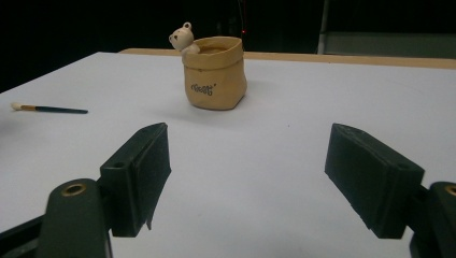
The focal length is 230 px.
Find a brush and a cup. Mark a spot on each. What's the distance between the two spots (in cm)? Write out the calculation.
Brush: pixel (48, 109), depth: about 38.2 cm
Cup: pixel (214, 74), depth: about 27.6 cm
Difference in the image plane: about 28.1 cm
Depth difference = 38.2 - 27.6 = 10.6 cm
Total distance = sqrt(difference in the image plane^2 + depth difference^2) = sqrt(28.1^2 + 10.6^2) = 30.0 cm
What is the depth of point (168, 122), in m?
0.305
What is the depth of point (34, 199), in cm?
22.4
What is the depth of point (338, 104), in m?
0.282
